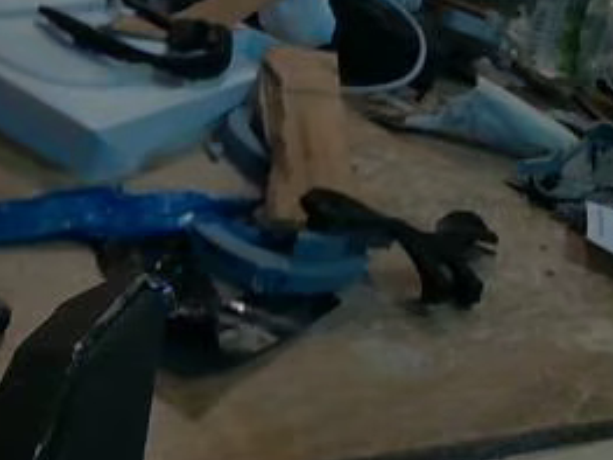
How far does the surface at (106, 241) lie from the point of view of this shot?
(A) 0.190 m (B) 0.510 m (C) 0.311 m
(C) 0.311 m
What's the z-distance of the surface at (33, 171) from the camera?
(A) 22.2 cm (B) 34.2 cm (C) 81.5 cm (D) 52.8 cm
(B) 34.2 cm
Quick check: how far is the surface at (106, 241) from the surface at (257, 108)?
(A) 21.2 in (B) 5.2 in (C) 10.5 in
(B) 5.2 in
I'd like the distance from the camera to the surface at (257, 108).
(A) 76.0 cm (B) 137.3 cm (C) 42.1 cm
(C) 42.1 cm
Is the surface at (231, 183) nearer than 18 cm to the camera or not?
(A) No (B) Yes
(A) No
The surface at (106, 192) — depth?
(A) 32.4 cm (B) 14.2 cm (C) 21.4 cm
(A) 32.4 cm
